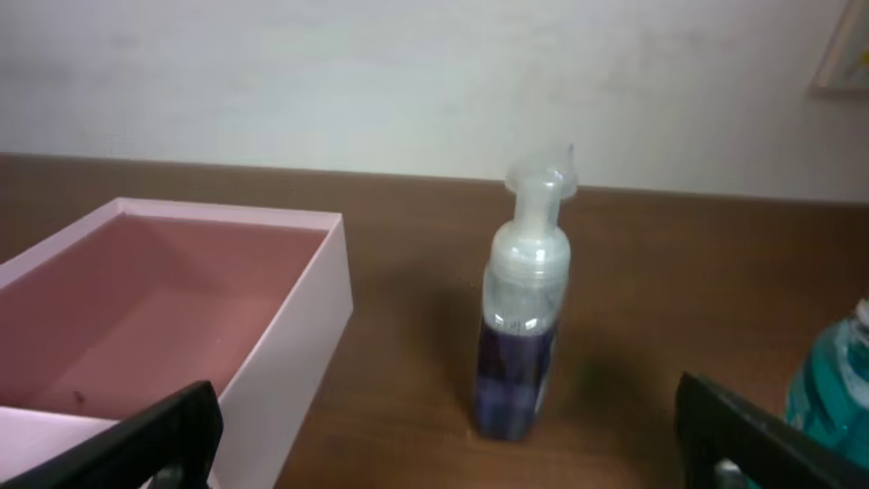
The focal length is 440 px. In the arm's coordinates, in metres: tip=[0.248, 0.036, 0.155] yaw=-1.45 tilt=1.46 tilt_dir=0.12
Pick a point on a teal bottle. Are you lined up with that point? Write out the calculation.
Teal bottle: at (828, 395)
Spot straight below the gripper: below the picture
Gap right in the picture ~ 0.141 m
Gap up in the picture ~ 0.042 m
Picture right, in the arm's axes = (cos(yaw), sin(yaw)) = (cos(-1.45), sin(-1.45)) = (0.121, -0.993)
Picture up, in the arm's axes = (-sin(yaw), cos(yaw)) = (0.993, 0.121)
Move = gap right * picture right + gap up * picture up = 0.141 * (0.121, -0.993) + 0.042 * (0.993, 0.121) = (0.059, -0.135) m
New position = tip + move = (0.248, 0.036) + (0.059, -0.135) = (0.307, -0.099) m
Length of the move = sqrt(0.059**2 + (-0.135)**2) = 0.147 m
Lined up (within 0.02 m)? 0.147 >= 0.02, so no
